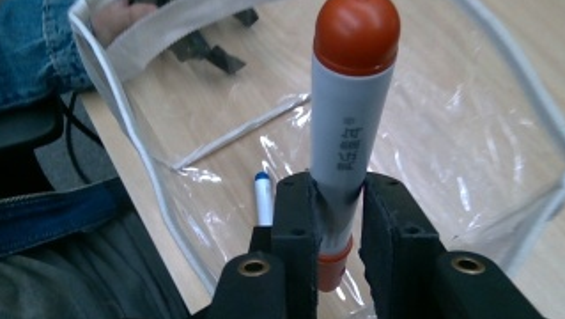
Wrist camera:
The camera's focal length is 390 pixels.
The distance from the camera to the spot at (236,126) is 42.3 centimetres.
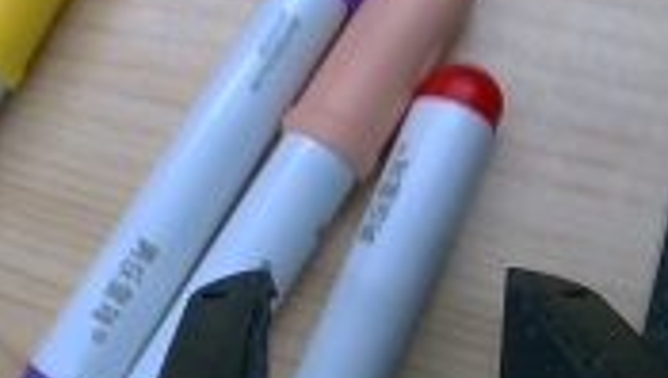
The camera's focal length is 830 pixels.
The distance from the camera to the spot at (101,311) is 13.3 centimetres.
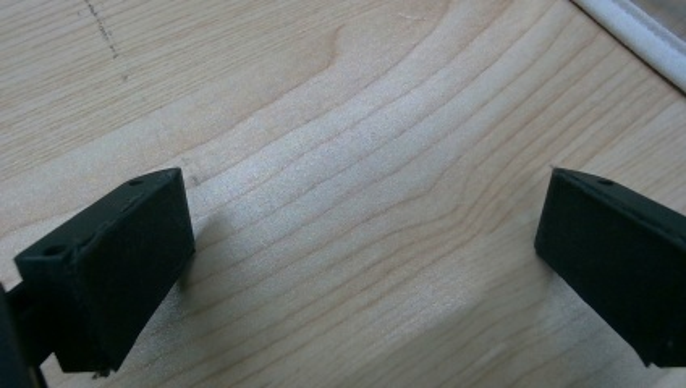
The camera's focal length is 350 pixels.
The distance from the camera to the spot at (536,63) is 12.2 centimetres.
